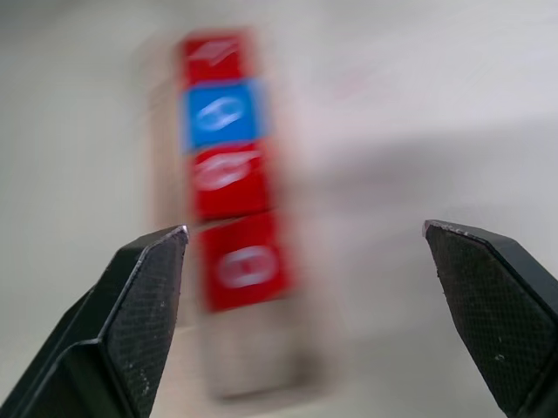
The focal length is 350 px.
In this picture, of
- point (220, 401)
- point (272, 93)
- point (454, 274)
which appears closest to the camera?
point (454, 274)

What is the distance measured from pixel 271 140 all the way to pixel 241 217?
0.042 meters

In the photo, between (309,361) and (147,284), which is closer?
(147,284)

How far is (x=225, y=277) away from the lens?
0.131 meters

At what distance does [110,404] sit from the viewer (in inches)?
2.37

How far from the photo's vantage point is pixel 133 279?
0.066 meters

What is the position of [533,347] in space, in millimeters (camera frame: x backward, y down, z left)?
(-61, 25, -46)

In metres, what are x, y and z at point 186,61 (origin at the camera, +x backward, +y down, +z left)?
(-0.168, -0.072, 0.043)

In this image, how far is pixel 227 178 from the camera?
5.61 inches

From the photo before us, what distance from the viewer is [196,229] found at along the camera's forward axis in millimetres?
138

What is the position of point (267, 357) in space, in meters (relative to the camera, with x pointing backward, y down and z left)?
(-0.124, 0.054, 0.003)

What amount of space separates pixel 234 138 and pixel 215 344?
0.085m

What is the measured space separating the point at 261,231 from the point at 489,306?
0.273ft

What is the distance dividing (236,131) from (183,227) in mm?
65

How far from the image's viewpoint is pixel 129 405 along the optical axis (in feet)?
0.207

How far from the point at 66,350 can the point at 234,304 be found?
0.254 ft

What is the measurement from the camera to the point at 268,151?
0.155 metres

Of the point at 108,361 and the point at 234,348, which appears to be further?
the point at 234,348

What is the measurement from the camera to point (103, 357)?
2.23 inches

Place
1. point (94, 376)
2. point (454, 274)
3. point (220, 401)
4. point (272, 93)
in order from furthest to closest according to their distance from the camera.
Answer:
point (272, 93) > point (220, 401) > point (454, 274) > point (94, 376)

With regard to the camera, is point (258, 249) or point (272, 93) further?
point (272, 93)

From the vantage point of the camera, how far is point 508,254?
7.1 centimetres

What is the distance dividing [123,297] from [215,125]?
0.343 ft
